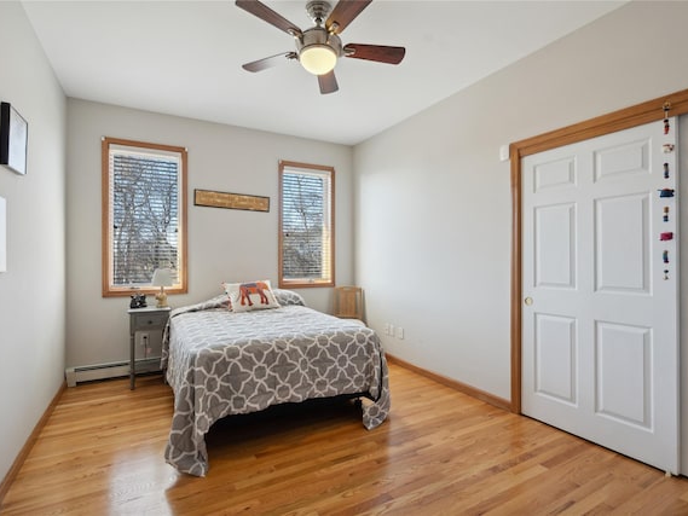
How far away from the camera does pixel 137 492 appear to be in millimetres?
1901

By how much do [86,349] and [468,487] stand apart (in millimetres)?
3600

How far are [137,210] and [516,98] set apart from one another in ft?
12.3

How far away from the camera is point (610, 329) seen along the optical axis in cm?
244

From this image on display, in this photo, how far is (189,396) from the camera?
2177 millimetres

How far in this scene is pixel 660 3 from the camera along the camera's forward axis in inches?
84.8

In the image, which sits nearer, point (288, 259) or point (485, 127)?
point (485, 127)

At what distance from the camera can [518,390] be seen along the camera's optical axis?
296 cm

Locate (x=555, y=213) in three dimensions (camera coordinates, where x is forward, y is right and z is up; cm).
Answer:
(273, 154, 33)

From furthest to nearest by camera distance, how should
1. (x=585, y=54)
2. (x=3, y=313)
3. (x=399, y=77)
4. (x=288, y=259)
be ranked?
(x=288, y=259)
(x=399, y=77)
(x=585, y=54)
(x=3, y=313)

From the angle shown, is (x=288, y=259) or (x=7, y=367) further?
(x=288, y=259)

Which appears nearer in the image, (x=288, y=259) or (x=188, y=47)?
(x=188, y=47)

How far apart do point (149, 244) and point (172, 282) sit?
21.1 inches

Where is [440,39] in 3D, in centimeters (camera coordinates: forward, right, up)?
(263, 68, 155)

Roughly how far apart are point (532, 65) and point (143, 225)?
12.8 feet

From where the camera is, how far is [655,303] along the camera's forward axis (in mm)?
2206

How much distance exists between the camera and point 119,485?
6.43 feet

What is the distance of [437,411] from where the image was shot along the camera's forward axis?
3.00 m

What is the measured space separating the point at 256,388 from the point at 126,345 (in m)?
2.16

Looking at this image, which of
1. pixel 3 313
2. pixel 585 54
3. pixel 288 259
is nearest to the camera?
pixel 3 313

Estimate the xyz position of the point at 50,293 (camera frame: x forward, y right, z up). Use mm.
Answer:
(2865, -2341, -279)

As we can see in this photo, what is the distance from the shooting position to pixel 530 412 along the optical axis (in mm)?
2900

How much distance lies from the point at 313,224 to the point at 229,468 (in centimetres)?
328
